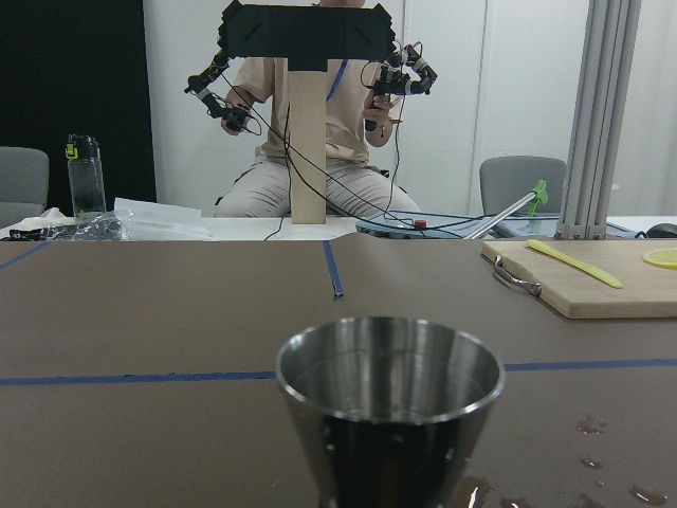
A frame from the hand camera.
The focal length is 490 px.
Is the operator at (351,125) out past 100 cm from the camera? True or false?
True

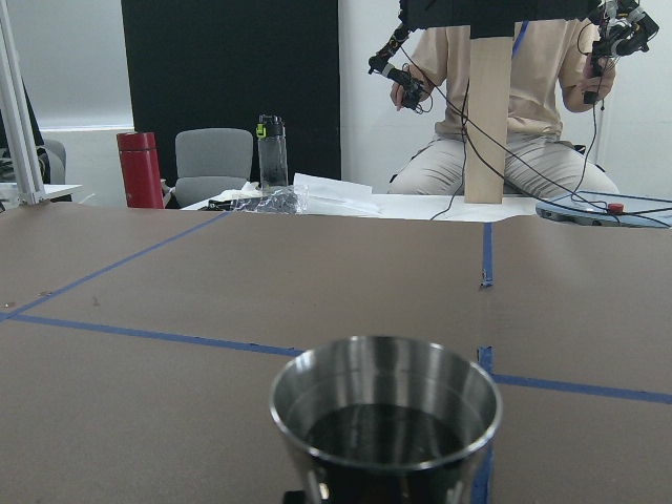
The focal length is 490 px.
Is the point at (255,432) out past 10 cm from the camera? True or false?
True

